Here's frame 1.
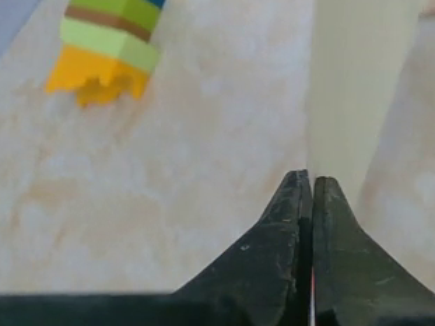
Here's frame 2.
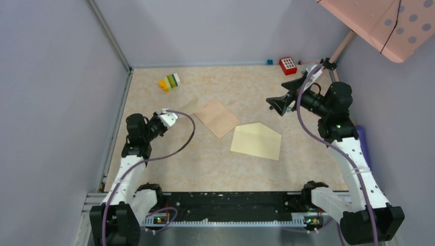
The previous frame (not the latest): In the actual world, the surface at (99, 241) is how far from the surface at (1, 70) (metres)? Measured in 3D, the distance from the surface at (99, 241) to the surface at (1, 70) is 0.221 m.
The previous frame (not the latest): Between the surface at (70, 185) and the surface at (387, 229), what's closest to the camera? For the surface at (70, 185) versus the surface at (387, 229), closer to the camera is the surface at (387, 229).
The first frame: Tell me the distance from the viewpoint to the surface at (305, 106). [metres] From the lens, the surface at (305, 106) is about 0.343 m away.
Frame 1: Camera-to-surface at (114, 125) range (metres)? The surface at (114, 125) lies at roughly 0.448 m from the camera.
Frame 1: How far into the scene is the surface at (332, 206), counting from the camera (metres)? The depth of the surface at (332, 206) is 0.117 m.
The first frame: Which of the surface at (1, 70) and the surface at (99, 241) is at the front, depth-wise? Between the surface at (99, 241) and the surface at (1, 70), the nearer to the camera turns out to be the surface at (99, 241).
